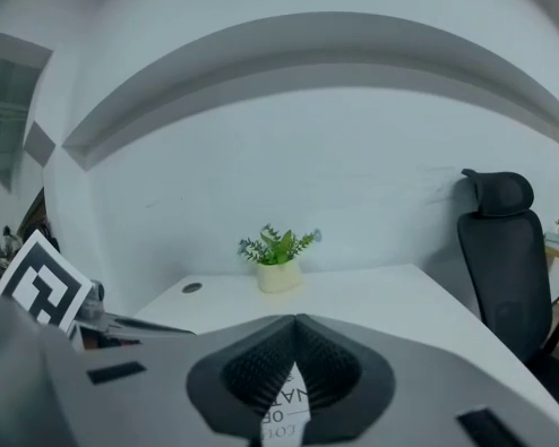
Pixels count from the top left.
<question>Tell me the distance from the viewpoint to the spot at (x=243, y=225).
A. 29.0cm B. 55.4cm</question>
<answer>B</answer>
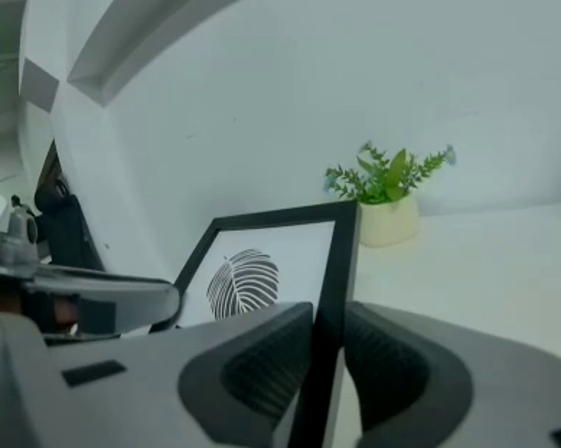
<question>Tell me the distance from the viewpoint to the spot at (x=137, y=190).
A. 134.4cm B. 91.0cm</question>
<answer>B</answer>
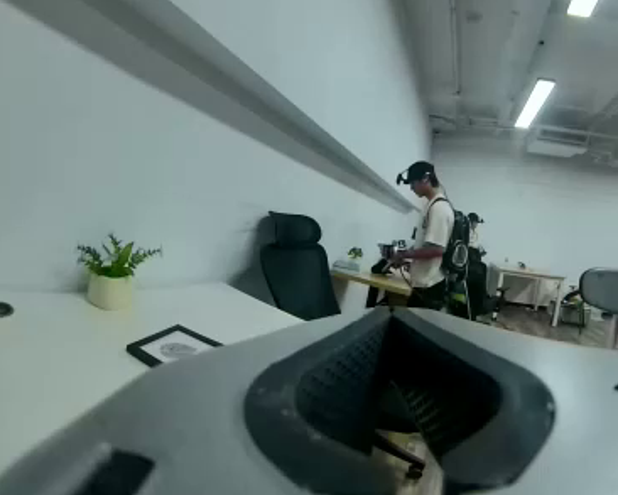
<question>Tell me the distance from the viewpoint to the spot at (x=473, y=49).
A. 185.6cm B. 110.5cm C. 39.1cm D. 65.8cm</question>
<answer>A</answer>
